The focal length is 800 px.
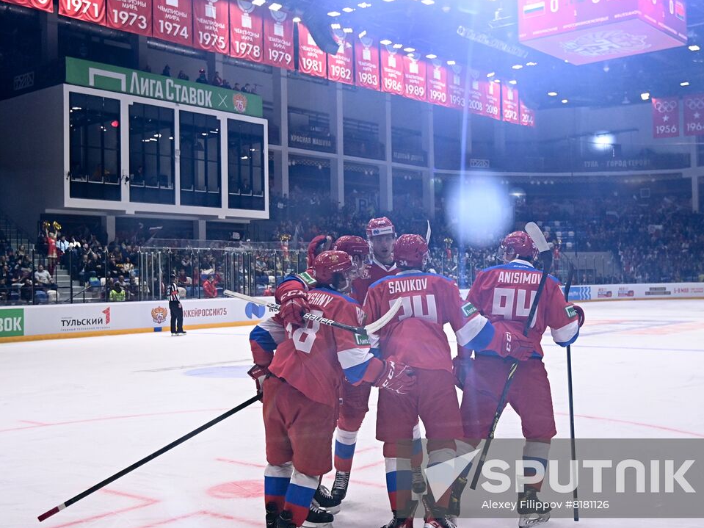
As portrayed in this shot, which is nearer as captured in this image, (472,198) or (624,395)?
(624,395)

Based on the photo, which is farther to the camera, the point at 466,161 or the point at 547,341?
the point at 466,161

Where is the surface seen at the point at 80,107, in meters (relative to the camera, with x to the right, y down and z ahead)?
(-7.97, -4.59, 23.58)

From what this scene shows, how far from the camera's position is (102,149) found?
24.0 metres

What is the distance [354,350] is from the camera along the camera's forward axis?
380 cm

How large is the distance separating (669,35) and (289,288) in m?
13.5

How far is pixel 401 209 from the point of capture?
1463 inches

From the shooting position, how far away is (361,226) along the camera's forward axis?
30734 millimetres

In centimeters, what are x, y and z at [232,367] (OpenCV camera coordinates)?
(-173, 149, 1171)

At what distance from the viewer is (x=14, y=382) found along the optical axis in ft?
33.9

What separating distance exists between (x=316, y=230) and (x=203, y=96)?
6444 millimetres

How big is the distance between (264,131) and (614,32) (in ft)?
53.2

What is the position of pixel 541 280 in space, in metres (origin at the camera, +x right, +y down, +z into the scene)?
(1.03, 0.09, 4.38)

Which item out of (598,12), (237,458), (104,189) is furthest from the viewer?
(104,189)

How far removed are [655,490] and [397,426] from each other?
189 cm

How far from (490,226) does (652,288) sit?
997cm

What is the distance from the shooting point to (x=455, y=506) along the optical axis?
4.02 meters

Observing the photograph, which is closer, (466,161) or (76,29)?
(76,29)

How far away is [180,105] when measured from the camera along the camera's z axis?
1025 inches

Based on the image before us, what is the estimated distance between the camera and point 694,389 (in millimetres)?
8720

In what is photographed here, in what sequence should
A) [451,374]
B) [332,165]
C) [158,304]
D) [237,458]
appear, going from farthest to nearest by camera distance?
[332,165] > [158,304] > [237,458] > [451,374]

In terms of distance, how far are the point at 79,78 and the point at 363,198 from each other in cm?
1623

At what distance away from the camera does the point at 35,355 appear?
46.1ft
